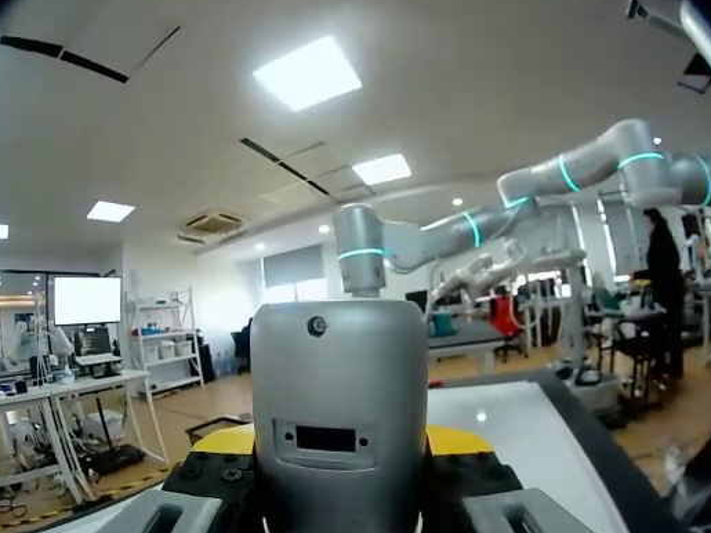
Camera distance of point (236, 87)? 1.7 m.
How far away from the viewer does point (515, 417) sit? 0.4 m.
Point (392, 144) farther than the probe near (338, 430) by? 2.8 m.
